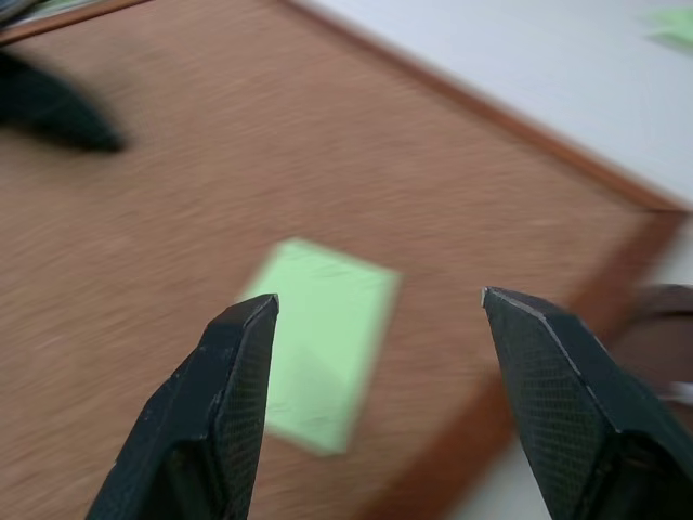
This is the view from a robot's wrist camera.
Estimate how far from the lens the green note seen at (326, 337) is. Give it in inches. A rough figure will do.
6
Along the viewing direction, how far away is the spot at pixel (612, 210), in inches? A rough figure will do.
8
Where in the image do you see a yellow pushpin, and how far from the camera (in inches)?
not visible
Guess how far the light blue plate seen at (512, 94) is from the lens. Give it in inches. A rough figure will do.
not in the image
